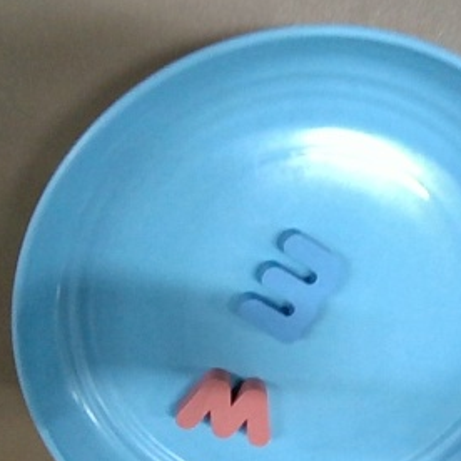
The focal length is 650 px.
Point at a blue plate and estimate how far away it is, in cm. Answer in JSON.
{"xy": [323, 217], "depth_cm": 22.5}
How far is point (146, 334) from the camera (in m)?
0.228
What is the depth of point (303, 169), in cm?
21.9
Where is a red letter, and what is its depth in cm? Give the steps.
Pixel: (212, 401)
Opposite edges: (188, 395), (268, 414)
Apparent size = sqrt((268 - 188)^2 + (414 - 395)^2) = 82 px
Physical size: about 3.0 cm
Depth = focal length * physical size / apparent size = 650 * 3.0 / 82 = 23.8 cm
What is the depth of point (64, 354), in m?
0.215
